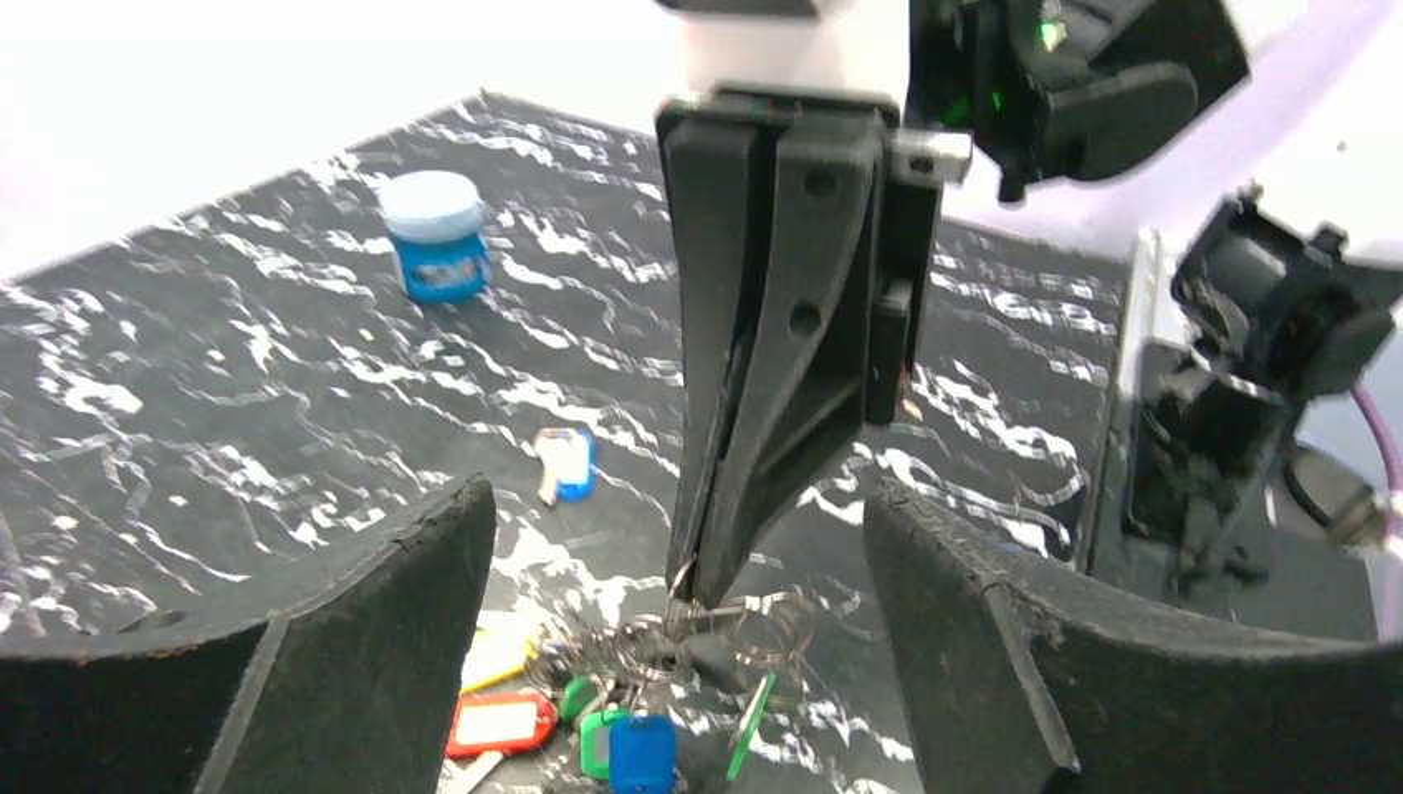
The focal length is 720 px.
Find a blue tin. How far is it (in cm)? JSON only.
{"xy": [430, 199], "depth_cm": 47.8}
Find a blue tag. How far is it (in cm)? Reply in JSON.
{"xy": [646, 743], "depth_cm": 25.0}
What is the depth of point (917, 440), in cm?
42.7
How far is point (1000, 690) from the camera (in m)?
0.086
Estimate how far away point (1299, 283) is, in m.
0.327
